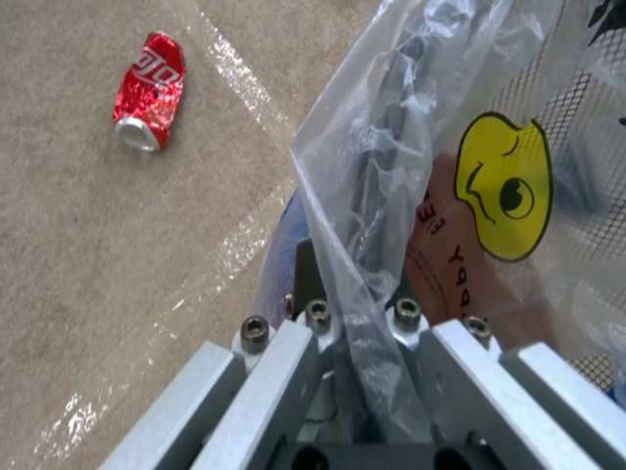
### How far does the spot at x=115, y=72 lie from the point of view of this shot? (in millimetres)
469 mm

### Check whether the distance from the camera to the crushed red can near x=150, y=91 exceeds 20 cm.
Yep

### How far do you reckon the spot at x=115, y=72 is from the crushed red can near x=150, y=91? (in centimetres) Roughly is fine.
7 cm

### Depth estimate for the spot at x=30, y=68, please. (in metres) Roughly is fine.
0.45 m

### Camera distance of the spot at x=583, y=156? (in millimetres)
157 mm

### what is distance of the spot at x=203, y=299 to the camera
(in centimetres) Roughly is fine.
39 cm

